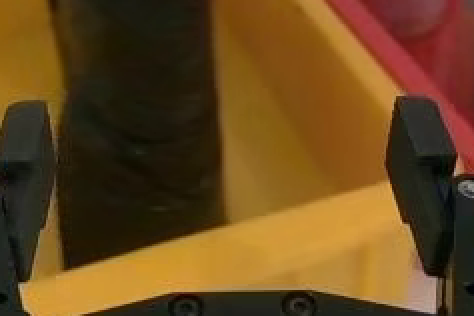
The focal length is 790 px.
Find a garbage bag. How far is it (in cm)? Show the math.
Location: (131, 37)
Endpoints: (59, 41), (211, 35)
Size in the image = sqrt((211 - 59)^2 + (41 - 35)^2) = 152 px
True size: about 4.7 cm
Depth = focal length * true size / size in the image = 790 * 4.7 / 152 = 24.4 cm
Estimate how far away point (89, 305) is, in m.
0.212
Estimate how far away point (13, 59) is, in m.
0.407
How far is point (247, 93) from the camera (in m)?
0.373
